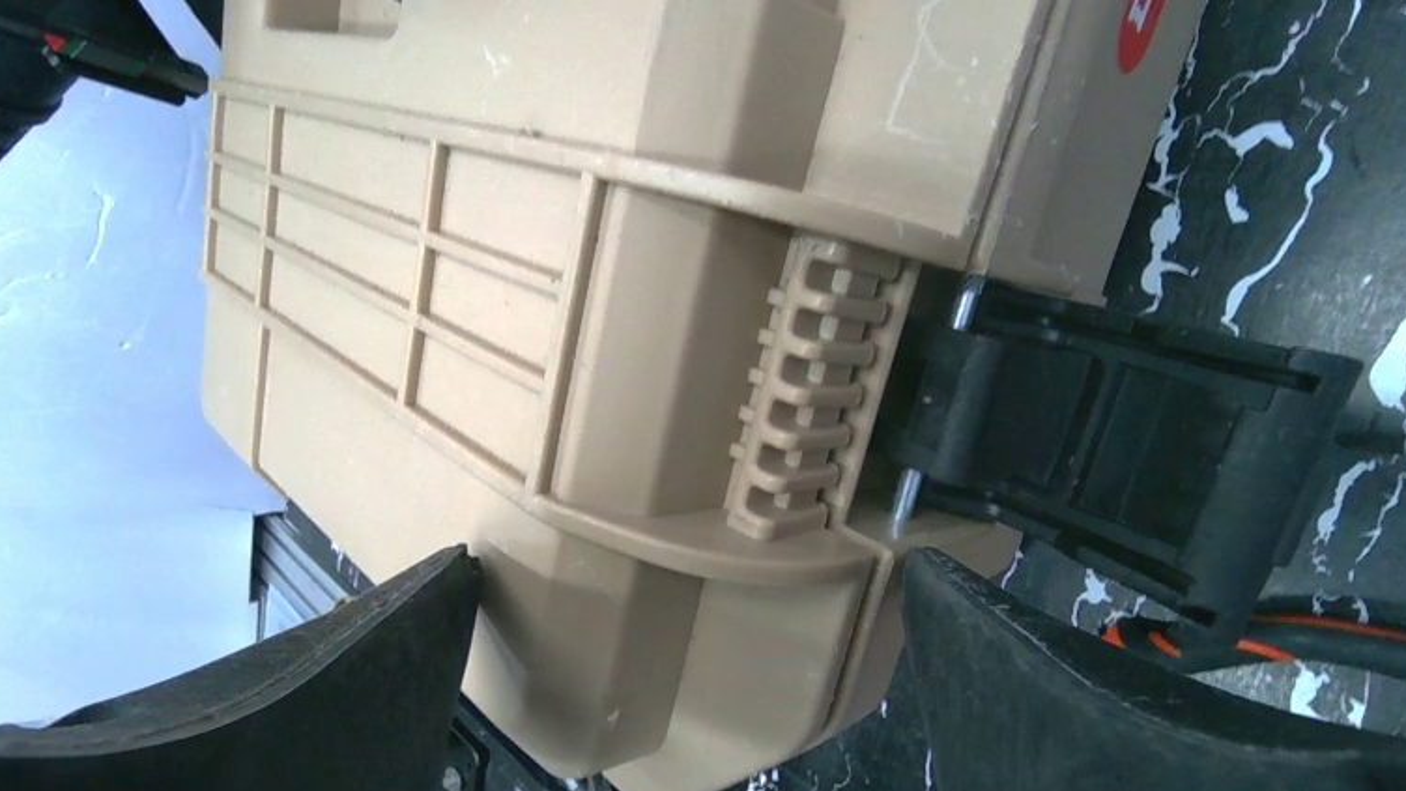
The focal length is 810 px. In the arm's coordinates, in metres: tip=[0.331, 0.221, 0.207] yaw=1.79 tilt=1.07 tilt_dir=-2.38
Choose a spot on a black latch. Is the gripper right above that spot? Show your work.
Black latch: at (1102, 440)
Spot straight below the gripper: (688, 560)
Offset right in the picture ~ 0.061 m
Offset up in the picture ~ 0.022 m
Picture right, in the arm's axes = (cos(yaw), sin(yaw)) = (cos(1.79), sin(1.79)) = (-0.217, 0.976)
Picture up, in the arm's axes = (-sin(yaw), cos(yaw)) = (-0.976, -0.217)
Move = offset right * picture right + offset up * picture up = 0.061 * (-0.217, 0.976) + 0.022 * (-0.976, -0.217) = (-0.035, 0.055) m
Target = tip + move = (0.331, 0.221) + (-0.035, 0.055) = (0.296, 0.276) m
Distance to move = sqrt((-0.035)**2 + 0.055**2) = 0.065 m
Lined up (within 0.02 m)? 0.065 >= 0.02, so no
